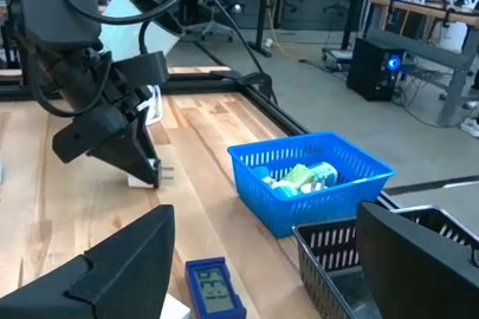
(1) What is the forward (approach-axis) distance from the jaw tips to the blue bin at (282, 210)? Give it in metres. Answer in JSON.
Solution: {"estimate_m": 0.230}
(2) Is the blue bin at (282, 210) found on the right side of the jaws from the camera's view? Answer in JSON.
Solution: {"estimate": true}
